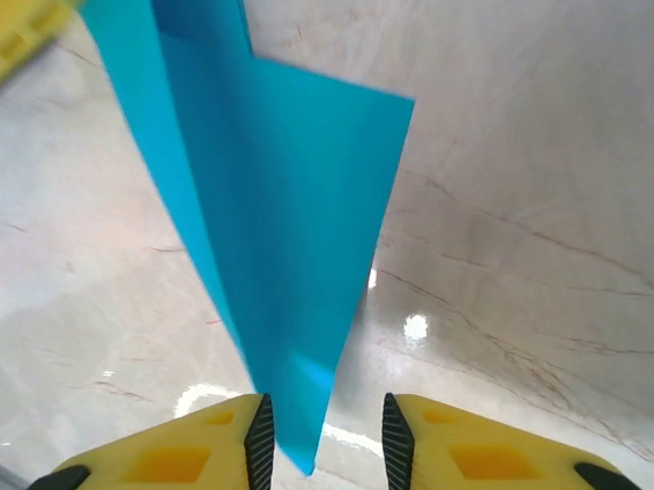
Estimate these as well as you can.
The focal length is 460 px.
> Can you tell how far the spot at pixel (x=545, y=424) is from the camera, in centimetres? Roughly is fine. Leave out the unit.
10
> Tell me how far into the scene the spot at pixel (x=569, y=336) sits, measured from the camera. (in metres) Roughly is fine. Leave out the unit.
0.09
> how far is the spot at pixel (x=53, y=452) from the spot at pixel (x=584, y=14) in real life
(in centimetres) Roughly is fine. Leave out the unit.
27
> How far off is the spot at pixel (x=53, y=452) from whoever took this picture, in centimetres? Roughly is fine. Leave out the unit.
22
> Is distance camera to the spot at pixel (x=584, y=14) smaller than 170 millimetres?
Yes
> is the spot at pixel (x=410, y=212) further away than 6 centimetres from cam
Yes
